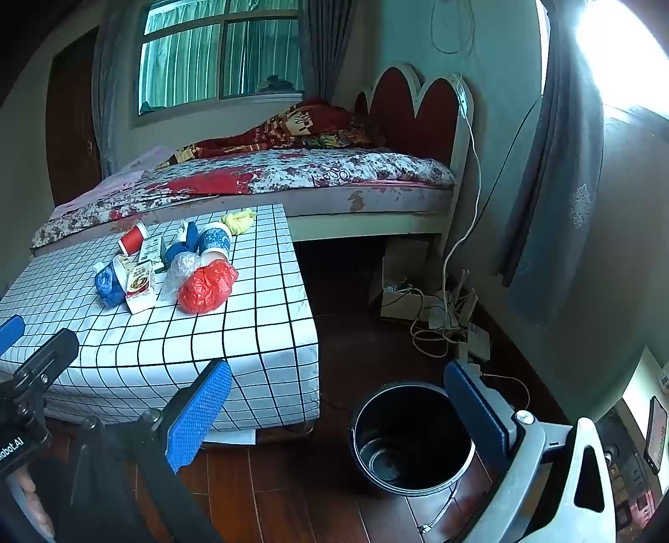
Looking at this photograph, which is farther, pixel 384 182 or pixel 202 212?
pixel 384 182

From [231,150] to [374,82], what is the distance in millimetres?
1095

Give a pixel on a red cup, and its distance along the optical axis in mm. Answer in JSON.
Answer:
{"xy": [133, 238], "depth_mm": 470}

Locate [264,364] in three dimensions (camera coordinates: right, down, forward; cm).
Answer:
(-9.5, 10.1, 32.0)

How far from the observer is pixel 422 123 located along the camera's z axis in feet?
3.328

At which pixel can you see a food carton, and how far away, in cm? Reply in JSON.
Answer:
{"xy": [140, 286], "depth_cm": 33.9}

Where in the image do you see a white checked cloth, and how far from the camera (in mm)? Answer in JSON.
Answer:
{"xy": [259, 326], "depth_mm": 323}

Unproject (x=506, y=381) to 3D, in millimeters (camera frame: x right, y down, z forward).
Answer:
(591, 325, 707)

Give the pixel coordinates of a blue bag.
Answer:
(107, 284)

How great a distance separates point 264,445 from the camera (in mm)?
564

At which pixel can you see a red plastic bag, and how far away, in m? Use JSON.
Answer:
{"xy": [207, 286], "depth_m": 0.333}

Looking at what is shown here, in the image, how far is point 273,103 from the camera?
1670mm

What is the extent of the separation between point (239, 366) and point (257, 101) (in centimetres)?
216.2

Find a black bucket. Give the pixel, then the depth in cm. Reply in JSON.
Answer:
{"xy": [412, 439], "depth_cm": 55.4}

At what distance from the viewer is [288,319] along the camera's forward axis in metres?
0.336

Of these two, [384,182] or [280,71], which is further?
[280,71]

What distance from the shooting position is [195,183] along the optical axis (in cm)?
70.4

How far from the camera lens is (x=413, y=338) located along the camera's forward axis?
2.941ft

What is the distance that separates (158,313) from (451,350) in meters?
0.880

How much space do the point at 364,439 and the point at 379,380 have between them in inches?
8.97

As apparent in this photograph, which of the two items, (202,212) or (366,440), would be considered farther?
(202,212)

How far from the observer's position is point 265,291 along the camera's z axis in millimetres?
383

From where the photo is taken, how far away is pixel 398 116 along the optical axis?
1200 millimetres
